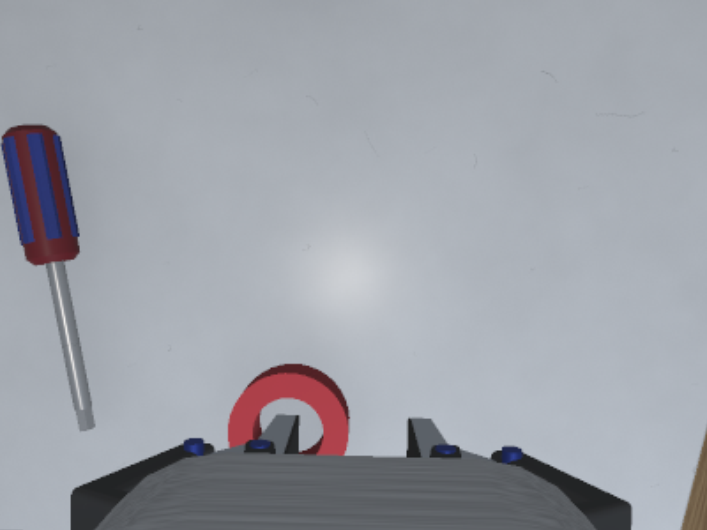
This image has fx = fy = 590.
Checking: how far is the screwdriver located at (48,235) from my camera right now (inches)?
10.2 in
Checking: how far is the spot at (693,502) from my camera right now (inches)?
47.5 in
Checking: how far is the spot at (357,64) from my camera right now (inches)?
10.8 in
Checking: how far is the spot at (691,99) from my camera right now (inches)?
10.8 in
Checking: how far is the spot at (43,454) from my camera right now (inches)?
11.4 in
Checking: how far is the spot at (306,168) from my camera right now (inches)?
11.0 in
